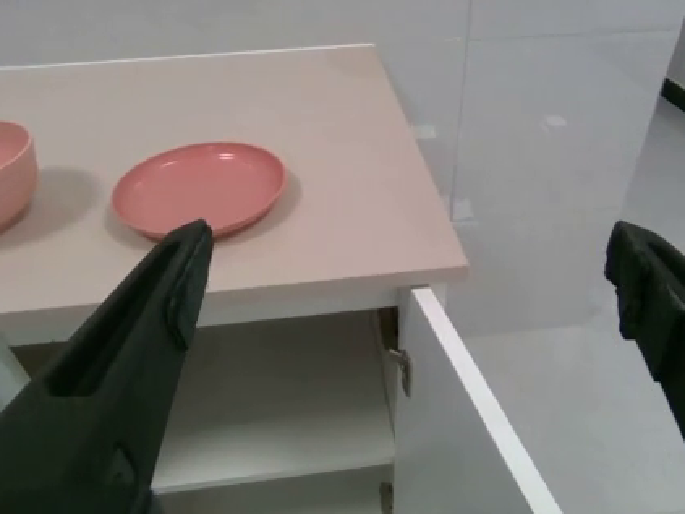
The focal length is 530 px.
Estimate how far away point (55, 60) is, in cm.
86.0
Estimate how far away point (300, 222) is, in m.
0.50
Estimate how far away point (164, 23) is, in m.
0.84
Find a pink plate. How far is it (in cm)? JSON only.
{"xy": [214, 182], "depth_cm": 55.6}
